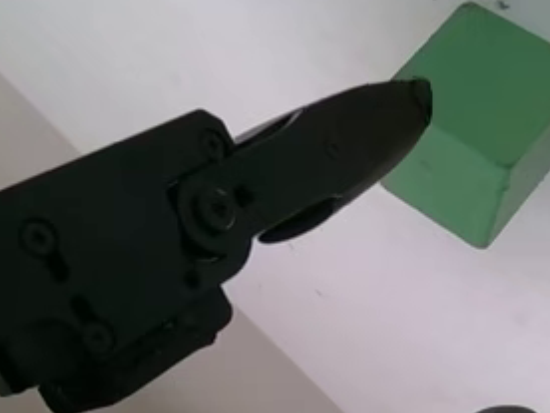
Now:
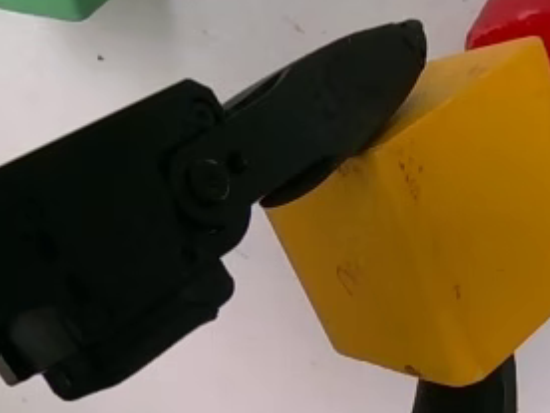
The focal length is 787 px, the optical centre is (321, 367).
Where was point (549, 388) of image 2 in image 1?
out of view
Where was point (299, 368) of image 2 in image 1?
[530, 389]
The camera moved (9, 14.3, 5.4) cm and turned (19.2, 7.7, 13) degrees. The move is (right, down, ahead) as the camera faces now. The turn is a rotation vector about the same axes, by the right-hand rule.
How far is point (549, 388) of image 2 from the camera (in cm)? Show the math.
In image 1: out of view, so can't triangulate
Estimated depth ≈ 32.5 cm
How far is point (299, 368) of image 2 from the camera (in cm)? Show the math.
In image 1: (530, 389)
Lens distortion: small
Corrected for the turn = (530, 389) rotated by (-19.2, -7.7, -13) degrees = (459, 621)
Parallax in y = 621 − 368 = 253 px
Pixels from centre = 621 − 367 = 254 px
Depth = (focal length × move down − pixels from centre × move ahead) / parallax = (787 × 14.3 − 254 × 5.4) / 253 = (11254.1 − 1371.6) / 253 = 9882.5 / 253 = 39.1 cm
